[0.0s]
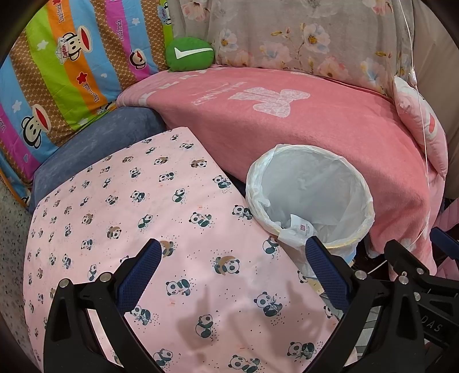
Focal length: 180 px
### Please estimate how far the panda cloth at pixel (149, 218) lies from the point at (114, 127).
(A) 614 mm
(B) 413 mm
(A)

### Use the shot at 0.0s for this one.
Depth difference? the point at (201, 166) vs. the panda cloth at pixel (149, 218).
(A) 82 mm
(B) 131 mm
(A)

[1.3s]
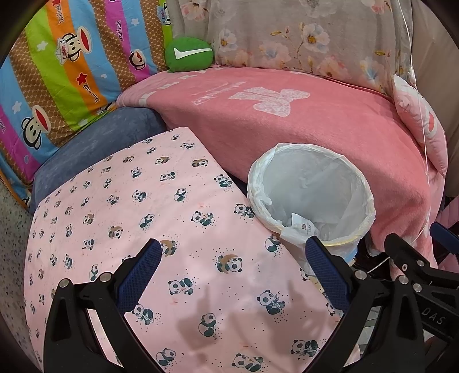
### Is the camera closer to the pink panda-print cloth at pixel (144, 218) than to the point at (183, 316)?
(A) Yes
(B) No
(B)

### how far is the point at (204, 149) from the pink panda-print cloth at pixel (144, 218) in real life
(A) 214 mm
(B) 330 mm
(A)

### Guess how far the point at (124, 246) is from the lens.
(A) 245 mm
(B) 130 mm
(A)

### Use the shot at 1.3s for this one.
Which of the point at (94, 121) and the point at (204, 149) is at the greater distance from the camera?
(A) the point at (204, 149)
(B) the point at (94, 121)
(B)

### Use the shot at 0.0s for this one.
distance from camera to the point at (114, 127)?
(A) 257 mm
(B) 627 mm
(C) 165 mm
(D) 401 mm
(B)

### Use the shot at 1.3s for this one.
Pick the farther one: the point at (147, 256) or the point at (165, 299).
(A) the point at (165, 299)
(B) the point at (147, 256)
(A)

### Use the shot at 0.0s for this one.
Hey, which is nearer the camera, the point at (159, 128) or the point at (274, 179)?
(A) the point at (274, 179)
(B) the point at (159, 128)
(A)

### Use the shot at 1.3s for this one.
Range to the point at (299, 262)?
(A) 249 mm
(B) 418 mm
(A)

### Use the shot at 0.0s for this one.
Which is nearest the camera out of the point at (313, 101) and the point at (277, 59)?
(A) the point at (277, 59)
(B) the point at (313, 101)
(B)

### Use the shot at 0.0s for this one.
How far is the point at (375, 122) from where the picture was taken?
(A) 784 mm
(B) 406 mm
(B)

